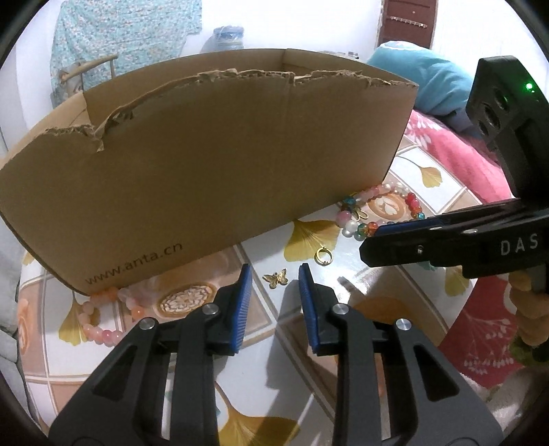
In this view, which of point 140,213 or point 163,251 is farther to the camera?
point 163,251

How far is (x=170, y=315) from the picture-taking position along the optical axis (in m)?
0.108

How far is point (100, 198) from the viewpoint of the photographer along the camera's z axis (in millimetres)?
68

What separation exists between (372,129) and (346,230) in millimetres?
81

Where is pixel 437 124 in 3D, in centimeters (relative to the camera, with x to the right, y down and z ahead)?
(34.3, -19.9, 31.5)

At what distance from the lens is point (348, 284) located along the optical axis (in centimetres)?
13.0

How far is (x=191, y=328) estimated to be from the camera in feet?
0.216

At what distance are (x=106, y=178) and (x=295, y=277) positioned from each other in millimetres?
120

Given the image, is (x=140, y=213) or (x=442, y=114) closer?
(x=140, y=213)

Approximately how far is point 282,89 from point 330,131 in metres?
0.045

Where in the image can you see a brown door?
(406, 20)

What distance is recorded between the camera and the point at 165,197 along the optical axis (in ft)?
0.291

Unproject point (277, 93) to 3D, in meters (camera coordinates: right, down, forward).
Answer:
(0.000, -0.054, 0.079)

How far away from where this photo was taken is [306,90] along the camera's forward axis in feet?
0.277

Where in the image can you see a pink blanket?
(460, 154)

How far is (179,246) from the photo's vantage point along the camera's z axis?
118 millimetres

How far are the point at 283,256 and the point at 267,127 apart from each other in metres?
0.086

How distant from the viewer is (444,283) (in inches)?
4.99

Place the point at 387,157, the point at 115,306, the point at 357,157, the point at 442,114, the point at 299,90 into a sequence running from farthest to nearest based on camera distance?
the point at 442,114
the point at 387,157
the point at 357,157
the point at 115,306
the point at 299,90
